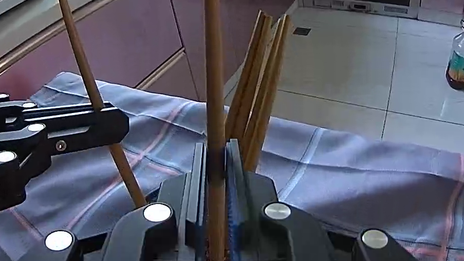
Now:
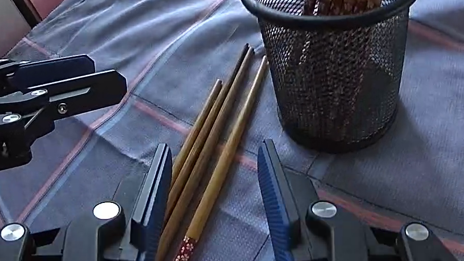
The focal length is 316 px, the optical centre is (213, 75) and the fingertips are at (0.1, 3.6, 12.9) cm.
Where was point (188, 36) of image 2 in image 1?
[104, 200]
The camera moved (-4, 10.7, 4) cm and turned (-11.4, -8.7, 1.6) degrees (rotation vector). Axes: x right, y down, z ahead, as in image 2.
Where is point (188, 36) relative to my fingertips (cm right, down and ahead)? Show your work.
In image 1: (104, 200)
Lens distortion: too large to triangulate
Depth by eye: about 29.2 cm
Right of the camera = (x - centre x) * depth / focal length = (188 - 213) * 29.2 / 316 = -2.3 cm
Down from the camera = (y - centre y) * depth / focal length = (36 - 75) * 29.2 / 316 = -3.6 cm
Offset = (right, down, depth) - fingertips = (-2.3, -3.6, 29.2) - (0.1, 3.6, 12.9) = (-2.4, -7.2, 16.3) cm
Would the fingertips close on that exact spot? no
